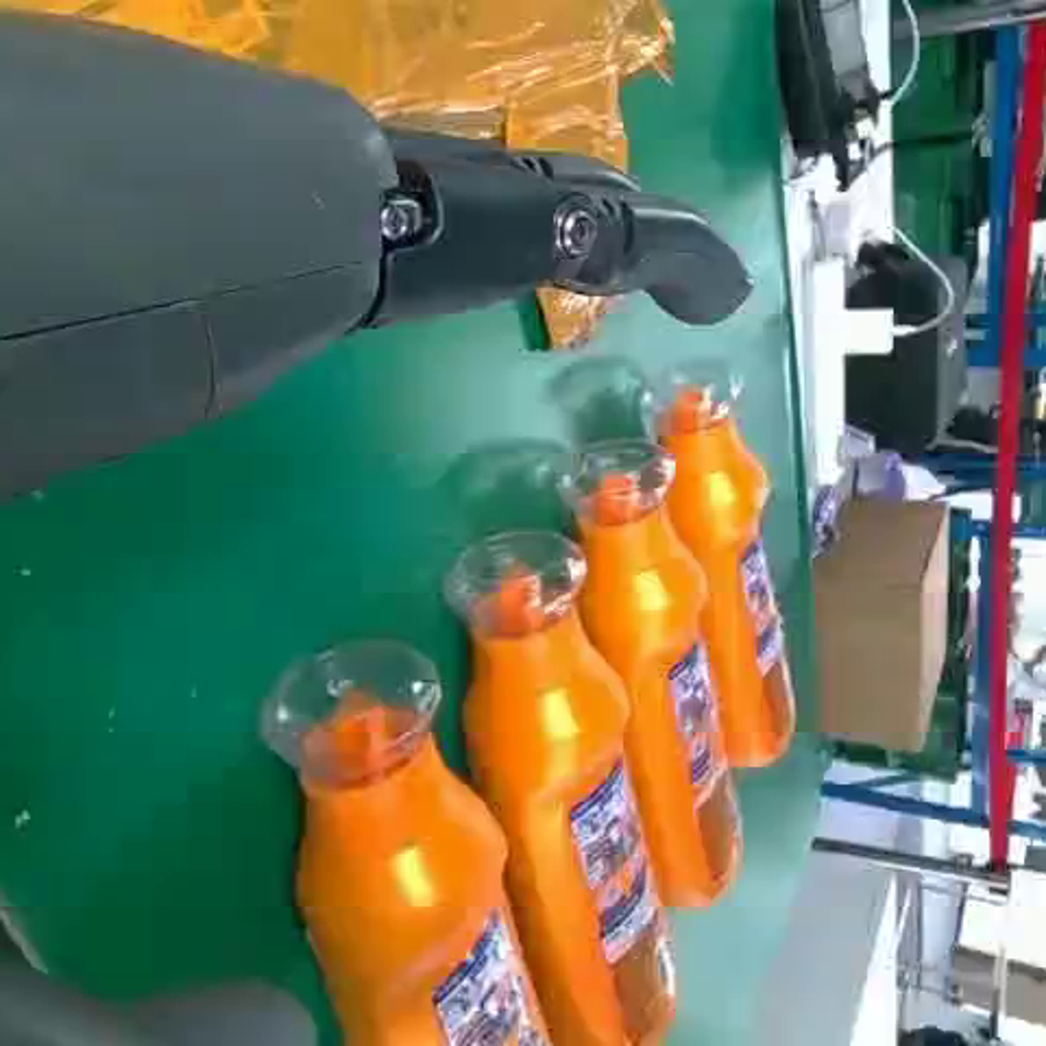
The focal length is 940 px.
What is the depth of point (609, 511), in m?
0.448
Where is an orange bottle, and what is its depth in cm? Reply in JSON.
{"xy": [724, 489], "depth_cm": 53.0}
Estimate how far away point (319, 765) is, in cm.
29.8
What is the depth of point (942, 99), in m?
1.854
